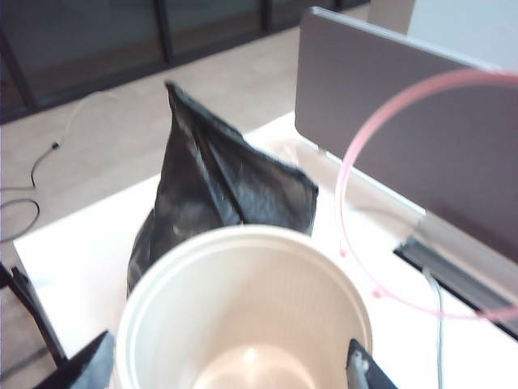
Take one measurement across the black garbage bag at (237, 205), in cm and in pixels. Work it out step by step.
Actual span ≈ 22.0 cm
Edges: (158, 189), (312, 221)
Span in the image = √((312 − 158)² + (221 − 189)²) = 157 px
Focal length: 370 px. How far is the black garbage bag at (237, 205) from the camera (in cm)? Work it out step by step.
Distance from the camera = focal length × actual span / span in the image = 370 × 22.0 / 157 = 51.8 cm
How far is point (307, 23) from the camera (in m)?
0.80
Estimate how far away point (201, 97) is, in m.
2.70
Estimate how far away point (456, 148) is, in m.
0.66
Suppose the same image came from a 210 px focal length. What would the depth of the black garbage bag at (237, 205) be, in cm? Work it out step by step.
Distance from the camera = focal length × actual span / span in the image = 210 × 22.0 / 157 = 29.4 cm
